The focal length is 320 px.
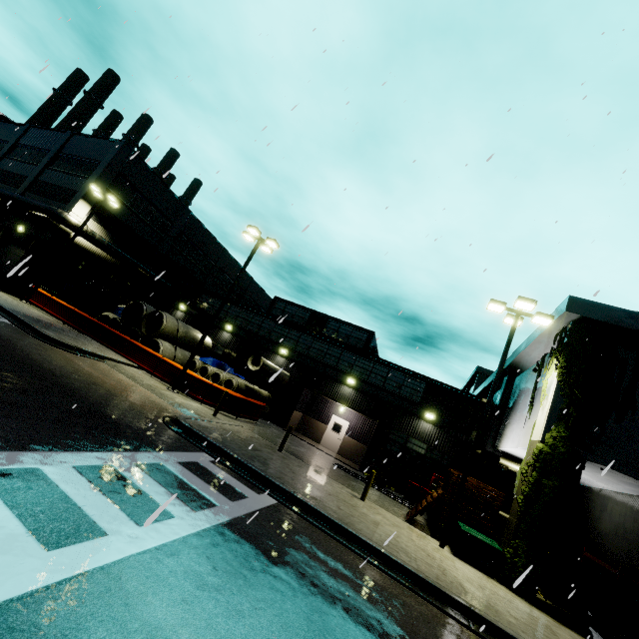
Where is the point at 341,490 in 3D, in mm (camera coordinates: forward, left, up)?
(12695, -893, -6804)

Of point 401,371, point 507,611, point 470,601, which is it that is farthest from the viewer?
point 401,371

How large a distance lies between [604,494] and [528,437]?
4674 millimetres

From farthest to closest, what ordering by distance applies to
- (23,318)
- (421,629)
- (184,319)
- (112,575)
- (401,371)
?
(184,319)
(401,371)
(23,318)
(421,629)
(112,575)

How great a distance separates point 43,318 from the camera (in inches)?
754

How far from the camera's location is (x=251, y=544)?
5.99 meters

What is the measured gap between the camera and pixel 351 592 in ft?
19.9

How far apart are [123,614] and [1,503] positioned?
7.26 ft

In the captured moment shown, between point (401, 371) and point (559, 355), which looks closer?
point (559, 355)

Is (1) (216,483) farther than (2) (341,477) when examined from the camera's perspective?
No

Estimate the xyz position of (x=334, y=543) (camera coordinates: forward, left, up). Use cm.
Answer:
(795, -38, -557)

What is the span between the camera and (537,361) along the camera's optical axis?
1759 cm

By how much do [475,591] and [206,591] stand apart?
8.11m

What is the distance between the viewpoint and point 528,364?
1873 centimetres

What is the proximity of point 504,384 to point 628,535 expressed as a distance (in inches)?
393

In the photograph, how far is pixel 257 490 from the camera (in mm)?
8930

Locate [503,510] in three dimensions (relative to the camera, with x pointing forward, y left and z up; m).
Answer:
(27.42, -15.81, -16.41)

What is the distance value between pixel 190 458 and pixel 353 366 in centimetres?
1686

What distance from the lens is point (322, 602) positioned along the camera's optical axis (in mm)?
5305

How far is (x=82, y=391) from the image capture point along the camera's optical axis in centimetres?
999

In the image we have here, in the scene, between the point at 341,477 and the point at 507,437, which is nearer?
the point at 341,477

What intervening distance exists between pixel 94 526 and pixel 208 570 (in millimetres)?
1721

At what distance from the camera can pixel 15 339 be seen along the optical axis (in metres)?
12.2
